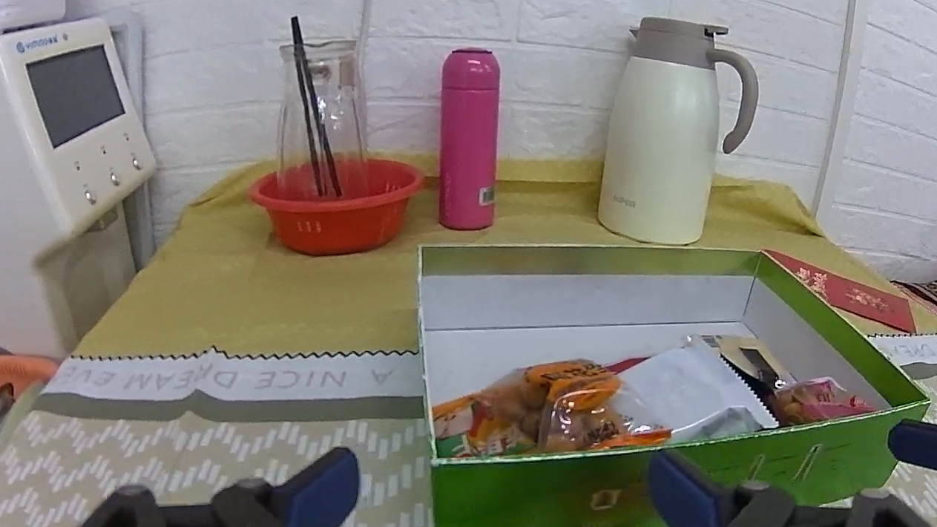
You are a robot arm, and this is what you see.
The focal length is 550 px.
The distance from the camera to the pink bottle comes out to 20.9 inches.
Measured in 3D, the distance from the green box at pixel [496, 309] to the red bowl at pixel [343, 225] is 7.5 inches.
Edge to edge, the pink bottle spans 2.4 inches.
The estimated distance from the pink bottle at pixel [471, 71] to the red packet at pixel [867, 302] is 19.5 inches.
